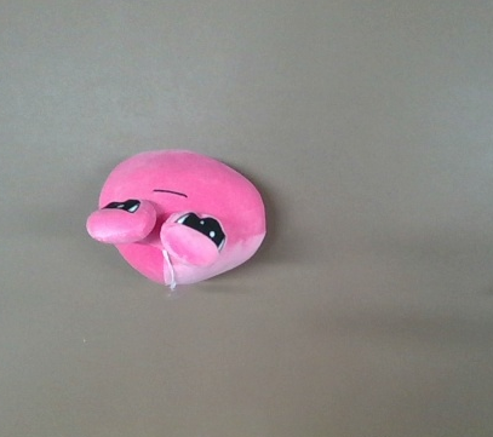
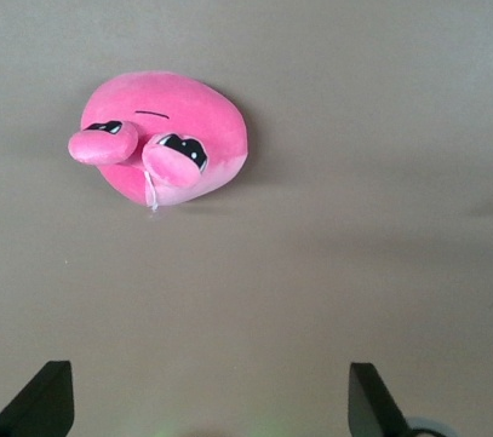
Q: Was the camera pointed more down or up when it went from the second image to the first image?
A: up
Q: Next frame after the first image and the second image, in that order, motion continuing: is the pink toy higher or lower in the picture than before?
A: higher
